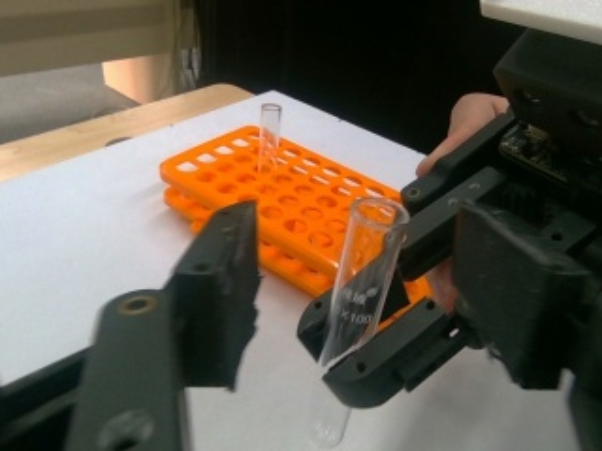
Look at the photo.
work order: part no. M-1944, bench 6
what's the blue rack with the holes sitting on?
the rack is orange, and it's on a white surface
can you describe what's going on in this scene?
black gripper jaws are holding a clear tube with white markings over a white surface. behind it there's a plastic rack full of holes, and part of a person's hand shows on the right. the background is mostly dark, with some light wood at the left.
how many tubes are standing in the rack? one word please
one
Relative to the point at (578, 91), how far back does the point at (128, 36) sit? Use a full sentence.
Along the viewing axis, the point at (128, 36) lies beyond the point at (578, 91) by 151.8 cm.
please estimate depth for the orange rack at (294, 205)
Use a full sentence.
The orange rack at (294, 205) lies at roughly 32.6 cm from the camera.
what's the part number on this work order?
M-1944
